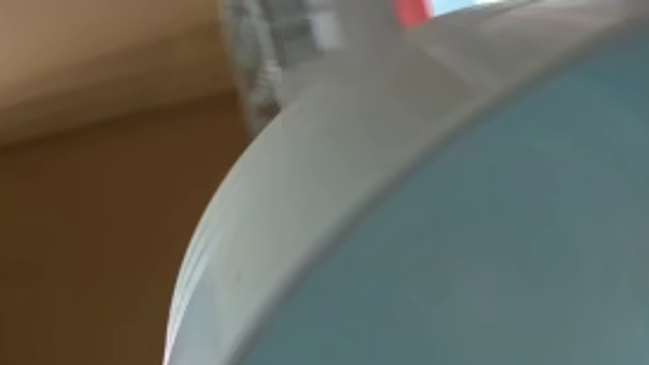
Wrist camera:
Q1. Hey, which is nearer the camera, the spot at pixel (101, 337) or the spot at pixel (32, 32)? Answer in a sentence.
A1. Between the spot at pixel (101, 337) and the spot at pixel (32, 32), the one that comes first in depth is the spot at pixel (32, 32).

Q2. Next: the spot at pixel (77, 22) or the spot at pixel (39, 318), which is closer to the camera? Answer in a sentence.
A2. Of the spot at pixel (39, 318) and the spot at pixel (77, 22), the one nearer the lens is the spot at pixel (77, 22).

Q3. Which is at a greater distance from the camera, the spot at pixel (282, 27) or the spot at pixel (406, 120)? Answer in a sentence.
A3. Comparing the spot at pixel (406, 120) and the spot at pixel (282, 27), the more distant object is the spot at pixel (282, 27).

